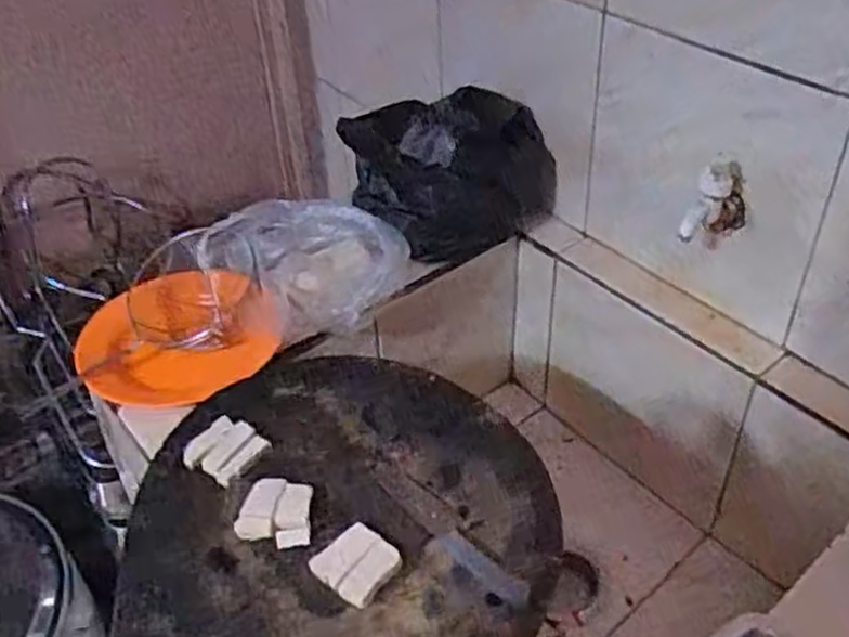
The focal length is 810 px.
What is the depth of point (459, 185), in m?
0.964
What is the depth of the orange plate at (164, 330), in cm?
88.2
